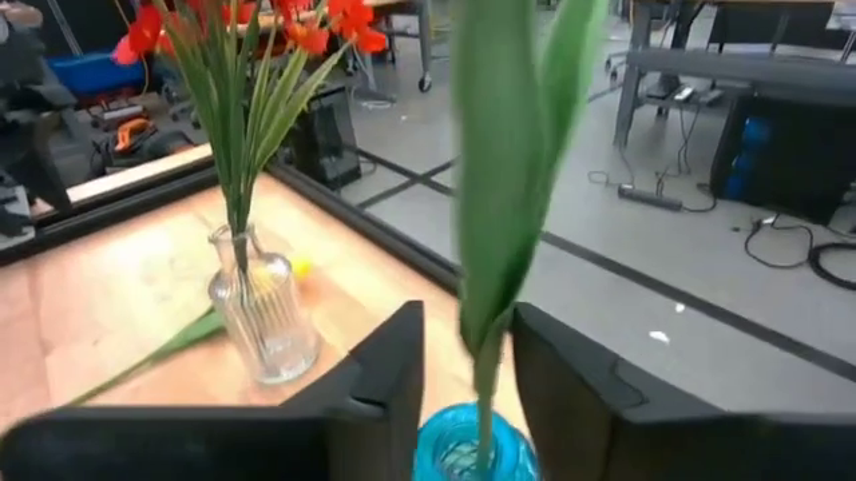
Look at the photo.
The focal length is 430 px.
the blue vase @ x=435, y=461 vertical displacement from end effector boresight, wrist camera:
down by 6.6 centimetres
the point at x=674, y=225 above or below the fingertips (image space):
above
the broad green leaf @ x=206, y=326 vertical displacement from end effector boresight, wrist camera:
down by 15.1 centimetres
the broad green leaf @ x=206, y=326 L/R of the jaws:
left
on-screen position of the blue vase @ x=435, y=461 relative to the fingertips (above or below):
below
